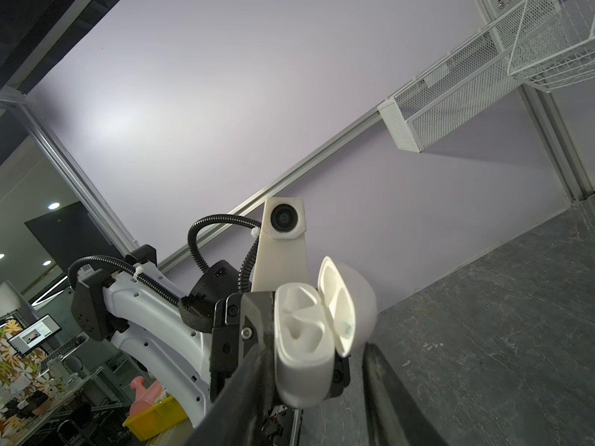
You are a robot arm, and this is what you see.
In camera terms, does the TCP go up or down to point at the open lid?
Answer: up
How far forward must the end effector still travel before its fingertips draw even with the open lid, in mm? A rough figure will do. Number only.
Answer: 9
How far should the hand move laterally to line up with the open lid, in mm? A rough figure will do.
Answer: 11 right
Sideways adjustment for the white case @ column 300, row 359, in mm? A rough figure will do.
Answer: 5 left
